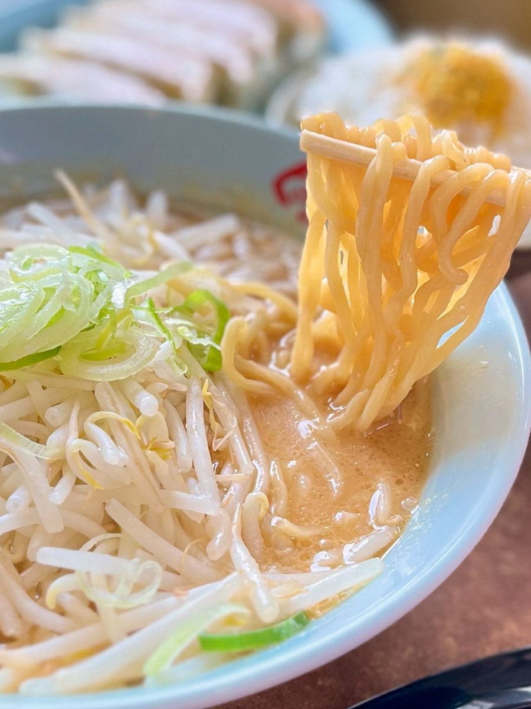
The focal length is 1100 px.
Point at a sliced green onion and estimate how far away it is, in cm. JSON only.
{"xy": [254, 636], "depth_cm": 31.9}
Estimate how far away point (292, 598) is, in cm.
33.5
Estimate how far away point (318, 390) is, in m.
0.410
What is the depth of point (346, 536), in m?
0.365
